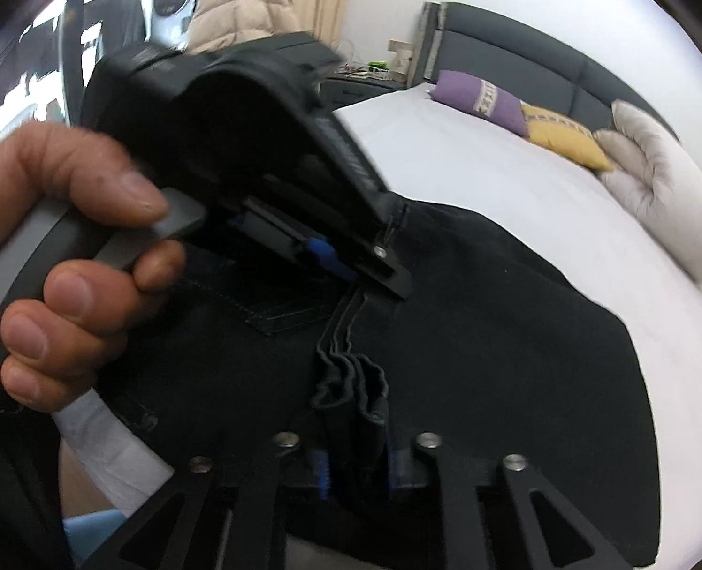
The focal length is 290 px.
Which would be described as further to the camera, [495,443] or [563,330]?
[563,330]

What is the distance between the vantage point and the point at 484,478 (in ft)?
0.197

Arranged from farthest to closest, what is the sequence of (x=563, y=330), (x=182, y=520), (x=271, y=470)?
(x=563, y=330) > (x=271, y=470) > (x=182, y=520)

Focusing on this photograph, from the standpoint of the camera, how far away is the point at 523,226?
0.312m

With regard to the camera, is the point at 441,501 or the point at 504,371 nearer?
the point at 441,501

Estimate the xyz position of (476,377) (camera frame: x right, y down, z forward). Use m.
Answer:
(0.074, 0.053, 0.152)

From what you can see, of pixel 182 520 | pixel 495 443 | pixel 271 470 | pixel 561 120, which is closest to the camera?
pixel 182 520

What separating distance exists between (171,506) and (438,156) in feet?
1.593

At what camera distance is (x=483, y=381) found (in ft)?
0.492

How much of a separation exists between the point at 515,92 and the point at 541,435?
194.8 cm

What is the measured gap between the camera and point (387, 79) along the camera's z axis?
1548mm

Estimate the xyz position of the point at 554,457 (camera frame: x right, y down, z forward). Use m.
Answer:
(0.121, 0.098, 0.115)

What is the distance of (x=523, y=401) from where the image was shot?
0.141m

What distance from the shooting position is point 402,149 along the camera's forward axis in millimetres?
404

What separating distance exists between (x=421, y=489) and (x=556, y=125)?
1.343 metres

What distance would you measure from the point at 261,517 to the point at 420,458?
0.047 m

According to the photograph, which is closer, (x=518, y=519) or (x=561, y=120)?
(x=518, y=519)

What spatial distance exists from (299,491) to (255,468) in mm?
13

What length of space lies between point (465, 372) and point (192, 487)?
0.485 ft

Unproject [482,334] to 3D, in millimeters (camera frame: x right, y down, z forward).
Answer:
(84, 31, 170)

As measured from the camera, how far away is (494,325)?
0.572ft

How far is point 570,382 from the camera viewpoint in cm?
14.7

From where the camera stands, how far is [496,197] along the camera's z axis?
0.350 metres
